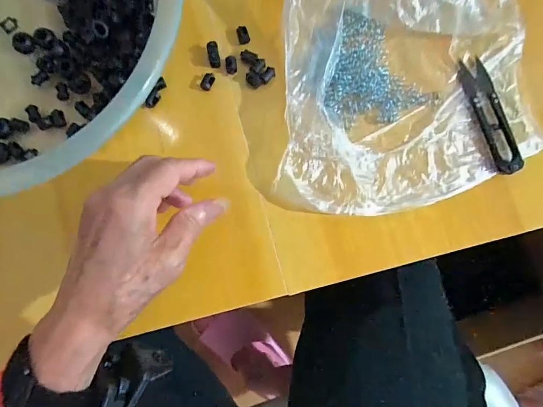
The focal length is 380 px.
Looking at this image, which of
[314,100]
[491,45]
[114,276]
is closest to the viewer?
[114,276]

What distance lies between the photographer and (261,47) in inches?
13.03

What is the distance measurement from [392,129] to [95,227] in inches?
9.63

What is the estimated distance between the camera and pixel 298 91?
30.3 cm

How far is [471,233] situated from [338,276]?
11.3 centimetres

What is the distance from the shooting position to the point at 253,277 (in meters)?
0.305

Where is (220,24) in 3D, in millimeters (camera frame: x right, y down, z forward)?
(-46, -160, 337)

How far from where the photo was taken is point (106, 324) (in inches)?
8.18

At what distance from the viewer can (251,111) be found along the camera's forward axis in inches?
12.89

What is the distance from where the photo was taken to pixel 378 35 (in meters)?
0.336

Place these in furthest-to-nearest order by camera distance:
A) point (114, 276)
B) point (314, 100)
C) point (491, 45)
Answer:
point (491, 45)
point (314, 100)
point (114, 276)

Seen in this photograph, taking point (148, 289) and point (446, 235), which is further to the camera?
point (446, 235)

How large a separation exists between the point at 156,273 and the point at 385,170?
202 millimetres

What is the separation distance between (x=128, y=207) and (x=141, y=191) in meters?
0.012

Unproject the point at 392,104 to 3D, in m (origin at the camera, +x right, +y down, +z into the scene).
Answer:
(0.100, -0.083, 0.327)

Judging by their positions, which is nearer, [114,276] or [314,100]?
[114,276]

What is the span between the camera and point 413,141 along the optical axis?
325mm

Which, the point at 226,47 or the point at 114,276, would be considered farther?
the point at 226,47

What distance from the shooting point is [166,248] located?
230mm

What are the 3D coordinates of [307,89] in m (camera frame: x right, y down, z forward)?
(0.028, -0.091, 0.305)

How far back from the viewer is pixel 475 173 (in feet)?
1.053

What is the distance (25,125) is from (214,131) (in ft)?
0.525

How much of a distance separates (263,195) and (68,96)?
0.187m
